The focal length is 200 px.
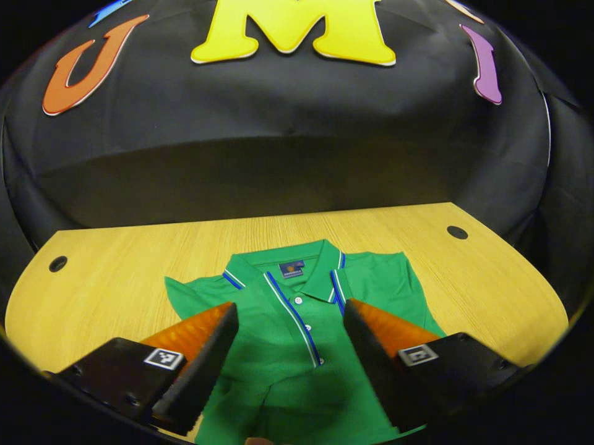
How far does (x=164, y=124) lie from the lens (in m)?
0.208

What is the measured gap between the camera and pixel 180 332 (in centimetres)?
8.4

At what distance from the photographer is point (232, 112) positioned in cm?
22.4

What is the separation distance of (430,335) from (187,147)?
0.348 m

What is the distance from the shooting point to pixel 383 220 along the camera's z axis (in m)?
0.351

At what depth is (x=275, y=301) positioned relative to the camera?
0.650 ft

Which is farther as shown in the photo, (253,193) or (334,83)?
(253,193)

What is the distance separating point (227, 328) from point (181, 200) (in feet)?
0.862

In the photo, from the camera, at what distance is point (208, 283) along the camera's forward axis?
22.3 cm

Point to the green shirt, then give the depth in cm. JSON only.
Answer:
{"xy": [280, 346], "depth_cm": 15.7}

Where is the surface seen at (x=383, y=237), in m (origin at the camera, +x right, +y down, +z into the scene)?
(0.143, 0.027, 0.306)

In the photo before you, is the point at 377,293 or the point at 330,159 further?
the point at 330,159

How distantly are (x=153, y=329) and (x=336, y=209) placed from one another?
366 mm

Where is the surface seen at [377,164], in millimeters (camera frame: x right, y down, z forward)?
(141, -116, 317)

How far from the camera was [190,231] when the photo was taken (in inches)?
12.55

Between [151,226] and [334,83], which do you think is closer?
[334,83]

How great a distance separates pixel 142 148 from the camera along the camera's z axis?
216mm

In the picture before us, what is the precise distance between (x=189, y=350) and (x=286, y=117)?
301 mm
